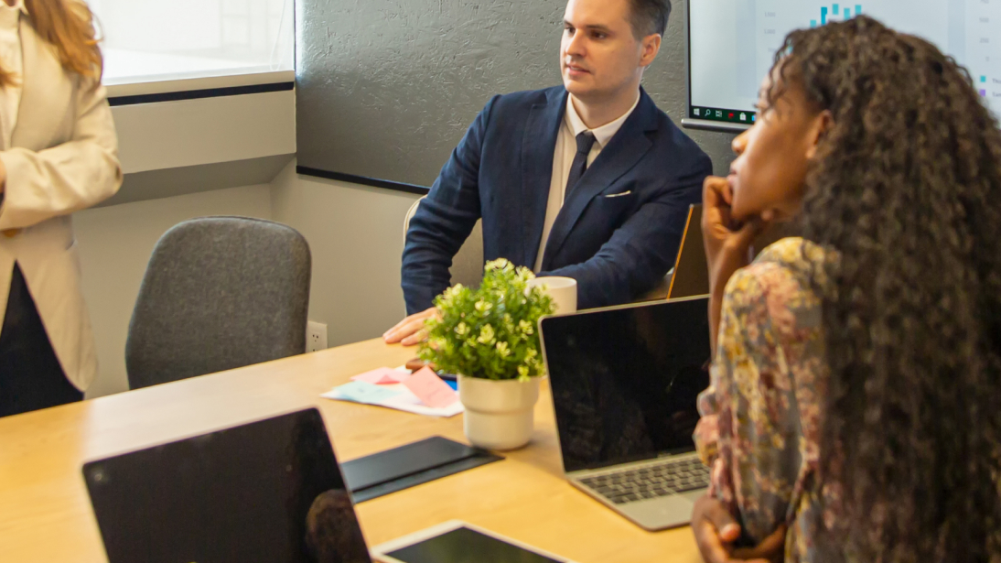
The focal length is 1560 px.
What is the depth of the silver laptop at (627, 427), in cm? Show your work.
Opposite edges: (653, 300), (652, 531)
Real size ≈ 31.9 cm
Apparent size = √((653 − 652)² + (531 − 300)²) = 231 px
Depth = focal length × real size ÷ apparent size = 1560 × 31.9 ÷ 231 = 215.4 cm
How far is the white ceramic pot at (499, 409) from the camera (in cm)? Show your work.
Opposite edges: (458, 386), (540, 386)
Real size ≈ 11.7 cm
Apparent size = 540 − 458 = 82 px
Depth = focal length × real size ÷ apparent size = 1560 × 11.7 ÷ 82 = 222.6 cm
